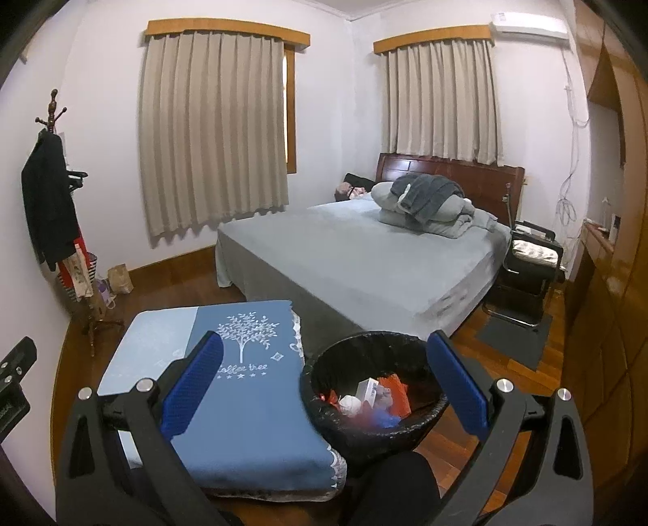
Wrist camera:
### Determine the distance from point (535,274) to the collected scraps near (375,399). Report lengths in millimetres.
1404 mm

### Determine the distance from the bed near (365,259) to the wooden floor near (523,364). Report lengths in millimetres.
1141 mm

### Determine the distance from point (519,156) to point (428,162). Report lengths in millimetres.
1050 mm

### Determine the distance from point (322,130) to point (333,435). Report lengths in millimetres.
3186 mm

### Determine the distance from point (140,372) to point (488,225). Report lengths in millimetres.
2402 mm

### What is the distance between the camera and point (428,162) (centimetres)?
243.4 cm

